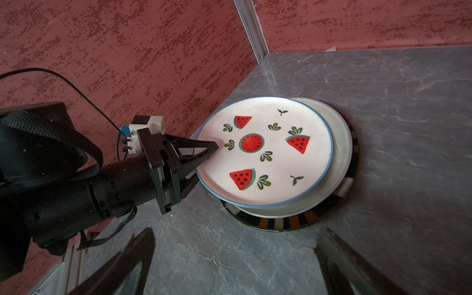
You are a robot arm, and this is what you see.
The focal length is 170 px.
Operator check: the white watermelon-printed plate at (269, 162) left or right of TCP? Right.
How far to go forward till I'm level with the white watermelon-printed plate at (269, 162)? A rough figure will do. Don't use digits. Fourteen centimetres.
